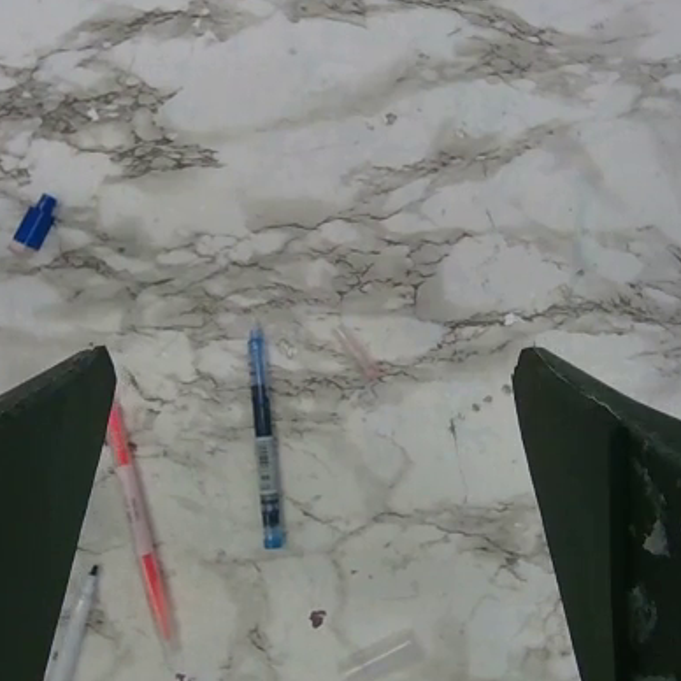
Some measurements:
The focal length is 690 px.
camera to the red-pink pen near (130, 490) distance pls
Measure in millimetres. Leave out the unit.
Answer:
372
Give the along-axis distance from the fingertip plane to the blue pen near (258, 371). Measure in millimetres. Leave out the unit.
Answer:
122
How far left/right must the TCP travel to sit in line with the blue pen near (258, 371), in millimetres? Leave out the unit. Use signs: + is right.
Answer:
-36
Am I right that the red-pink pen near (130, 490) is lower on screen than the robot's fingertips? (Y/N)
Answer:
Y
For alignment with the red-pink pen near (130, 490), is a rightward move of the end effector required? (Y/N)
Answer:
N
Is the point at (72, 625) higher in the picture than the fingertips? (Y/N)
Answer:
N
